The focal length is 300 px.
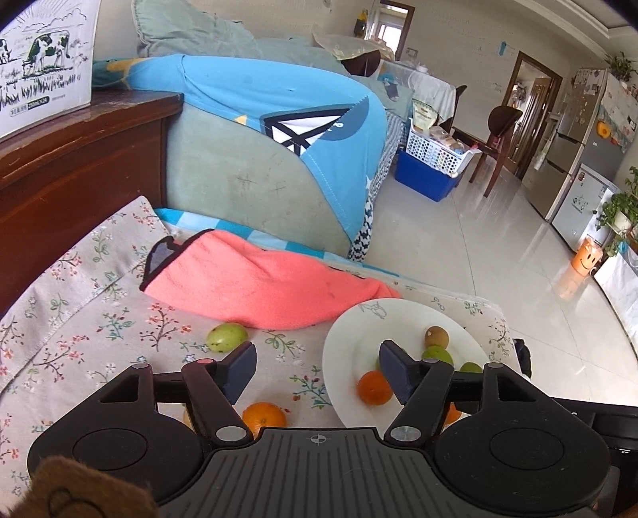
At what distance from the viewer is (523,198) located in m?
2.730

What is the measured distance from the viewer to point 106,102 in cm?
26.8

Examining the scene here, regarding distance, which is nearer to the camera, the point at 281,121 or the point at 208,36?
the point at 281,121

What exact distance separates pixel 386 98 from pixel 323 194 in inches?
61.11

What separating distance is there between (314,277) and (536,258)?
179.0 centimetres

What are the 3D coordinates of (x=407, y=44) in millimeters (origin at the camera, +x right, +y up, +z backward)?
(1289, 3423, -3287)

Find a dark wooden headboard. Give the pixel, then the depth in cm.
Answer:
[80, 159], 23.0 cm

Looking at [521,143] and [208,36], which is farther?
[521,143]

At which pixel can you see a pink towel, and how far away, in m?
(259, 285), 0.301 m

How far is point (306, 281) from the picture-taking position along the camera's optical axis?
1.077 ft

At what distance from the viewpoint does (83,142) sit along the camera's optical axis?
0.704ft

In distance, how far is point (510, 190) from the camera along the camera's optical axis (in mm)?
2777

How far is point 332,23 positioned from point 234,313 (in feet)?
7.382

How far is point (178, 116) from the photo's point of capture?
366mm

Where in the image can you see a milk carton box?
(44, 60)

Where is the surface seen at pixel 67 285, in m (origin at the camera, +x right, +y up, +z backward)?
(-0.273, -0.010, -0.236)

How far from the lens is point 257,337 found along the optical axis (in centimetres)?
28.3

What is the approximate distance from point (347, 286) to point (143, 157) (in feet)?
1.088

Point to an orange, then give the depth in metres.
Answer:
[374, 387], 0.234 metres

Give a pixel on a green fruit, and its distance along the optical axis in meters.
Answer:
(226, 337), 0.250 meters

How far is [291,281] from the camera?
320mm

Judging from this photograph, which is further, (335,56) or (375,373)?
(335,56)
